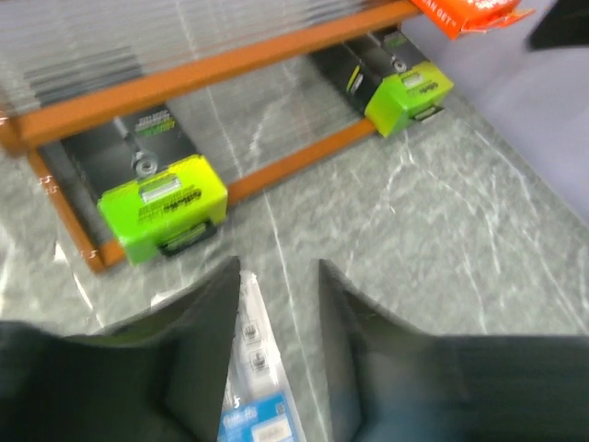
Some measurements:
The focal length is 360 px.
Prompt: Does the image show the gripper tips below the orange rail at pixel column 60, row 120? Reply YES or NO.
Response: YES.

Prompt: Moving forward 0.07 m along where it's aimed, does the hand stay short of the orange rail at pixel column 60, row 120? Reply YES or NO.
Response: YES

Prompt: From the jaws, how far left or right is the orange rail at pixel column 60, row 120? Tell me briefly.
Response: Roughly 0.141 m left.

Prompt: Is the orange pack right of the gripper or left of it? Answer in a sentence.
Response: I'd say right.

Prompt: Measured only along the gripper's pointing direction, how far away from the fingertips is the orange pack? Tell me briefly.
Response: Still 0.285 m.

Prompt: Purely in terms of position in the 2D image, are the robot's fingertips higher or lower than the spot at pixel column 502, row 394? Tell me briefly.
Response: The robot's fingertips are higher in the 2D image.

